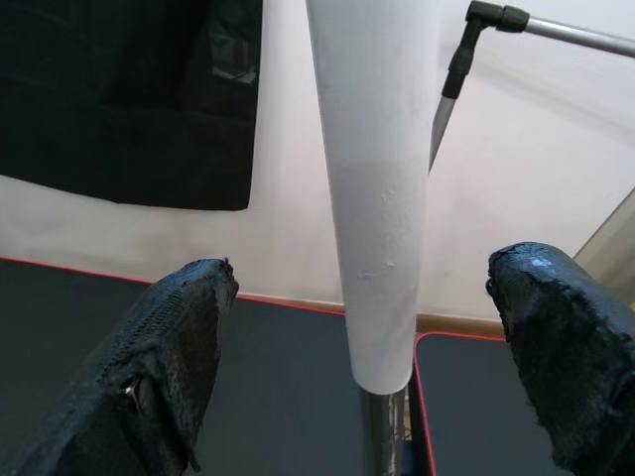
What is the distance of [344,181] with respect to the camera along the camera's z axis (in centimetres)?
8.6

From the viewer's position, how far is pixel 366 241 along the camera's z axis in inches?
3.63

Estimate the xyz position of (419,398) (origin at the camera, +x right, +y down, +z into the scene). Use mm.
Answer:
(112, 180, 442)

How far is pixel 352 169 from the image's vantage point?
8.3 centimetres

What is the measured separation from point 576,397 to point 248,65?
1.861 ft

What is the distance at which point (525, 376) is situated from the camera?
0.09 meters

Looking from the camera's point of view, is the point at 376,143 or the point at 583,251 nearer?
the point at 376,143

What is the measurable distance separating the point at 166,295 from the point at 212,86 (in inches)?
21.38

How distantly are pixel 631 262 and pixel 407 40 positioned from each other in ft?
3.65

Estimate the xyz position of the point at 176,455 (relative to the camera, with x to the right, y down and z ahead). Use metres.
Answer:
(-0.025, 0.039, 0.070)

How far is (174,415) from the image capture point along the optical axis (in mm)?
69

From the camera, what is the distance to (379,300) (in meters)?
0.10

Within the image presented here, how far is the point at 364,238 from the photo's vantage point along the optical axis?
9.2 cm

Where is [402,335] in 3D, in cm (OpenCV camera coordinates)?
(2.3, 2.8, 11.1)

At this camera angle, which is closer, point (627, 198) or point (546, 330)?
point (546, 330)

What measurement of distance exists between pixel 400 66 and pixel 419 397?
17.28 inches

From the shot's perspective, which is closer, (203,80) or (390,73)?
(390,73)

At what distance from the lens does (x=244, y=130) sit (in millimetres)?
609

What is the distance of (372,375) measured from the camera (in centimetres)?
12.0

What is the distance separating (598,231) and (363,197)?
91.0cm

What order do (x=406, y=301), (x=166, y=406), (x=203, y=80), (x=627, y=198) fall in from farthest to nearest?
(x=627, y=198), (x=203, y=80), (x=406, y=301), (x=166, y=406)

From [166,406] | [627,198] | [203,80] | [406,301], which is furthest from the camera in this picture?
[627,198]
